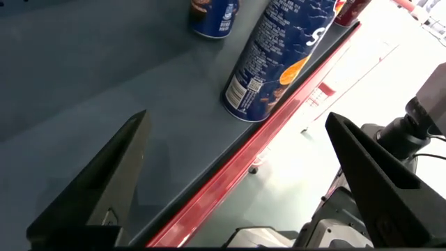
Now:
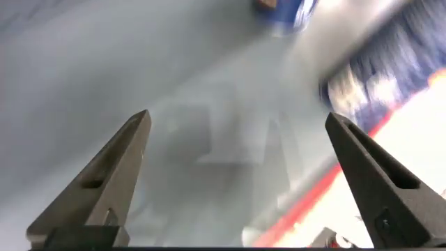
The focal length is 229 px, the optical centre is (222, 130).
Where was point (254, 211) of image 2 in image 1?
[185, 177]
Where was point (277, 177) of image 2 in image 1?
[202, 151]
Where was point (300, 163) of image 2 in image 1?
[219, 140]
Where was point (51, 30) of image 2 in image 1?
out of view
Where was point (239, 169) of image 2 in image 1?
[170, 147]
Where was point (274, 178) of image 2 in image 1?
[200, 152]
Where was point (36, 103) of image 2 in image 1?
out of view
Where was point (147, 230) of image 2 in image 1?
hidden
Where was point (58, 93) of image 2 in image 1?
out of view
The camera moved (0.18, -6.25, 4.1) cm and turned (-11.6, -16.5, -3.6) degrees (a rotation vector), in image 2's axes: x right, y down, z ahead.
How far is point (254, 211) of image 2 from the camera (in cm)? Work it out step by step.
Same point in image 1: (185, 177)
Lens distortion: small
Without the rotation = (185, 177) rotated by (11.6, 16.5, 3.6) degrees = (250, 129)
Shift in y = 129 - 211 = -82 px
Pixels from centre = 129 - 130 = -1 px
Depth = (focal length * move down - pixels from centre * move ahead) / shift = (229 * (-6.25) - (-1) * 4.1) / (-82) = (-1431.25 - (-4.1)) / (-82) = -1427.15 / (-82) = 17.4 cm
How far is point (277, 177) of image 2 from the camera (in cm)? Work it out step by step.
Same point in image 1: (202, 151)
Lens distortion: small
Without the rotation = (202, 151) rotated by (11.6, 16.5, 3.6) degrees = (269, 105)
Shift in y = 105 - 177 = -72 px
Pixels from centre = 105 - 130 = -25 px
Depth = (focal length * move down - pixels from centre * move ahead) / shift = (229 * (-6.25) - (-25) * 4.1) / (-72) = (-1431.25 - (-102.5)) / (-72) = -1328.75 / (-72) = 18.5 cm
